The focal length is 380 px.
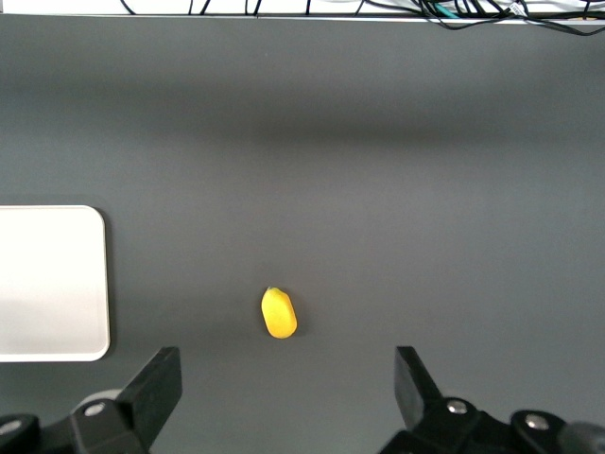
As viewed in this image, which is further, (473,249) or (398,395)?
(473,249)

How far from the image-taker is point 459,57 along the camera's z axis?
595 mm

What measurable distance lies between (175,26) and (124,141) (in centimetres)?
19.7

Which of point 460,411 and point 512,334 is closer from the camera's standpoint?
point 460,411

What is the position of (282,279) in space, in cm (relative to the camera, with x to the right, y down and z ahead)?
(-4.3, 9.1, 61.7)

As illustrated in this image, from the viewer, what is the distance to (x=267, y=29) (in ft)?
1.952

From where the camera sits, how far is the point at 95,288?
24.46 inches

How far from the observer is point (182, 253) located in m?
0.616

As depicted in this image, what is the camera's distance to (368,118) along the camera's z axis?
0.600 meters

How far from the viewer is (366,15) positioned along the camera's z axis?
1.949ft

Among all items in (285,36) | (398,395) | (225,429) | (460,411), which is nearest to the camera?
(460,411)

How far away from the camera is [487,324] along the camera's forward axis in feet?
2.044

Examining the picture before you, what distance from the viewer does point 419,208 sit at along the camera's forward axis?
608mm

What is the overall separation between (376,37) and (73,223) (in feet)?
1.872

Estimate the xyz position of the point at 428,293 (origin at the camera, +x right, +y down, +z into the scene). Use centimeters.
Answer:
(19.8, 11.4, 61.8)

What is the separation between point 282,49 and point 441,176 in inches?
12.81

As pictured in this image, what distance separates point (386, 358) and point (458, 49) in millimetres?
523

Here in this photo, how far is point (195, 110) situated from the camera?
1.967 ft

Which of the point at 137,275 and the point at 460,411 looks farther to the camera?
the point at 137,275

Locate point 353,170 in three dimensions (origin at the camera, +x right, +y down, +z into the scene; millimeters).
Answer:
(72, -86, 605)

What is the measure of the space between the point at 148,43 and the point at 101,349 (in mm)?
503

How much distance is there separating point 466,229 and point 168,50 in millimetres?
555

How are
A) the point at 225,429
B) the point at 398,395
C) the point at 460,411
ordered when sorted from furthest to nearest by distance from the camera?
the point at 225,429
the point at 398,395
the point at 460,411
